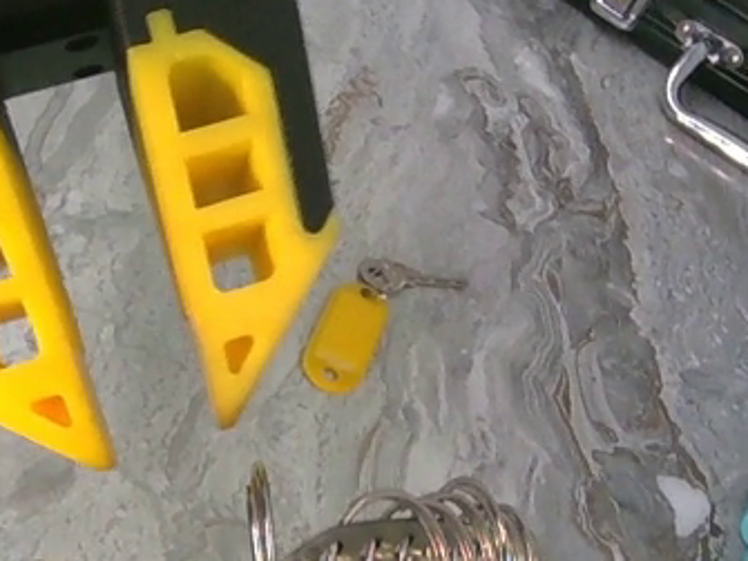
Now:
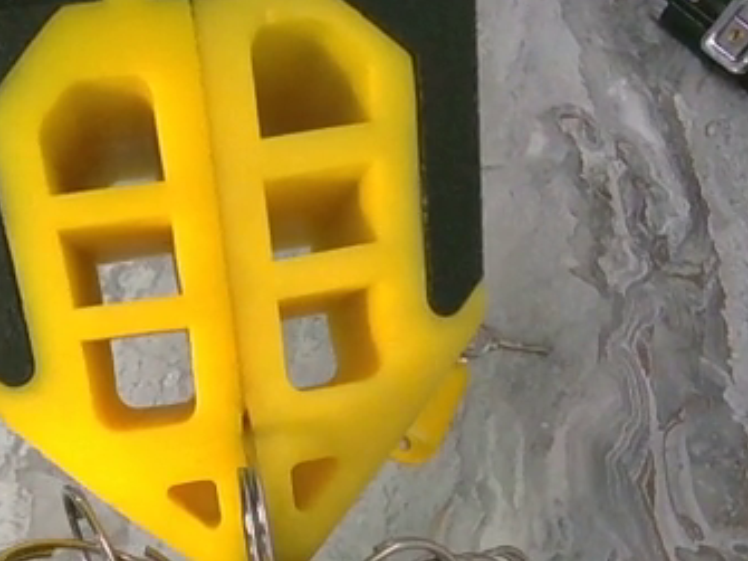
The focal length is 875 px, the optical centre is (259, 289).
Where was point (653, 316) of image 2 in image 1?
[560, 249]
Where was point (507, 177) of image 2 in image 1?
[417, 135]
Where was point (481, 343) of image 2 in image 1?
[396, 280]
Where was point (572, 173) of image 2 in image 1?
[478, 127]
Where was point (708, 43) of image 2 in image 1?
[597, 3]
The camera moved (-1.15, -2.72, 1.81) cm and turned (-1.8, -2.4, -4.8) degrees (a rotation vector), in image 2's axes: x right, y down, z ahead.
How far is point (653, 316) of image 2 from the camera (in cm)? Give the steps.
Same point in image 1: (560, 249)
Lens distortion: small
Corrected for the turn = (560, 249) rotated by (1.8, 2.4, 4.8) degrees = (606, 248)
Disparity in y = 248 − 316 = -68 px
Pixels from centre = 248 − 289 = -41 px
Depth = (focal length × move down − pixels from centre × move ahead) / disparity = (875 × (-2.72) − (-41) × 1.81) / (-68) = (-2380 − (-74.21)) / (-68) = -2305.79 / (-68) = 33.9 cm
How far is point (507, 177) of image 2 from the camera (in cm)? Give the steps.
Same point in image 1: (417, 135)
Lens distortion: small
Corrected for the turn = (417, 135) rotated by (1.8, 2.4, 4.8) degrees = (470, 121)
Disparity in y = 121 − 177 = -56 px
Pixels from centre = 121 − 289 = -168 px
Depth = (focal length × move down − pixels from centre × move ahead) / disparity = (875 × (-2.72) − (-168) × 1.81) / (-56) = (-2380 − (-304.08)) / (-56) = -2075.92 / (-56) = 37.1 cm
